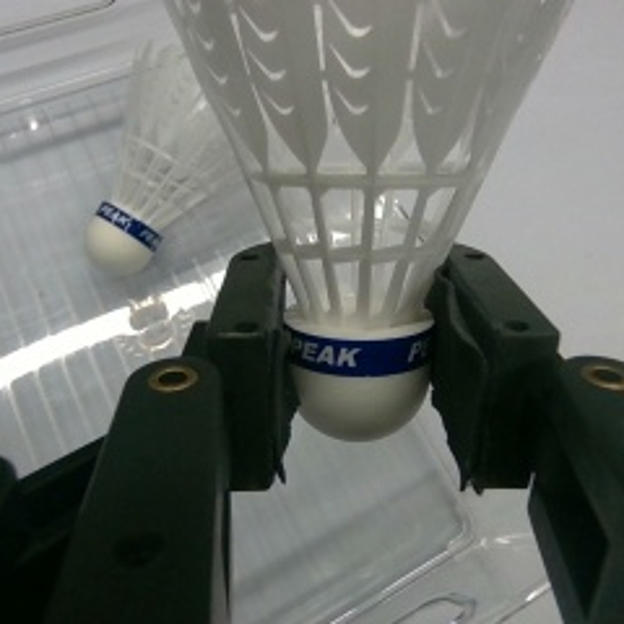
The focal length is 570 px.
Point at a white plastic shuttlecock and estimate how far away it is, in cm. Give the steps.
Pixel: (178, 162)
Edges: (121, 153), (224, 182)
Size in pixels = sqrt((224 - 121)**2 + (182 - 153)**2) = 107 px
True size ~ 3.8 cm
Distance = focal length * true size / size in pixels = 570 * 3.8 / 107 = 20.2 cm
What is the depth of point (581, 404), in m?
0.071
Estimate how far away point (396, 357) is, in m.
0.090
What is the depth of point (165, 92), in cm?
19.8
